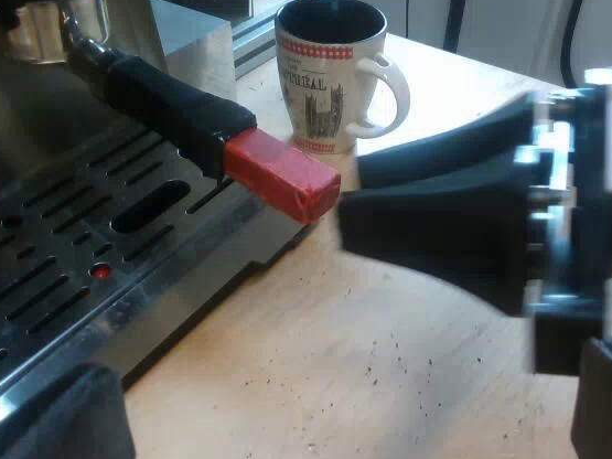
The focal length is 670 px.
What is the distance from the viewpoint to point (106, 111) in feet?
1.49

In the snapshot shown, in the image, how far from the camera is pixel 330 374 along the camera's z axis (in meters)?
0.37

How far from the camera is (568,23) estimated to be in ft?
3.81

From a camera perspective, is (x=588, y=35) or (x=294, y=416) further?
(x=588, y=35)

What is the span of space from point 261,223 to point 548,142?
0.22m

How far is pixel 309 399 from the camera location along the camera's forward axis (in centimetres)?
35.6

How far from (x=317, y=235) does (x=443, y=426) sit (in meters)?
0.16

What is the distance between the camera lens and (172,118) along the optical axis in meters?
0.30

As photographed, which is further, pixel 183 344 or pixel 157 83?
pixel 183 344

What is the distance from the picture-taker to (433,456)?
0.33 m

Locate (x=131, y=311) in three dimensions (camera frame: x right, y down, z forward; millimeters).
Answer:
(-89, 42, 344)

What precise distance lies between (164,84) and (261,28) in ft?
1.25

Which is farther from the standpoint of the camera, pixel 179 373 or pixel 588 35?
pixel 588 35

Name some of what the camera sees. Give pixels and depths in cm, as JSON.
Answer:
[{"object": "metal holder", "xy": [50, 23], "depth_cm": 31.7}, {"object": "mug", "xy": [337, 66], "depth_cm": 47.7}, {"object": "drip tray", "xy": [72, 251], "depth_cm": 36.8}, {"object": "dark handle", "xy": [165, 105], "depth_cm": 29.9}]

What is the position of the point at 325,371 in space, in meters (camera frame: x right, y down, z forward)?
(0.011, 0.079, 0.371)

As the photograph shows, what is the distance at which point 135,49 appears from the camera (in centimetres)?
45.7

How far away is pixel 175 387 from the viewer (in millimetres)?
360

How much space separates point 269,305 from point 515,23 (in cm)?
97.0
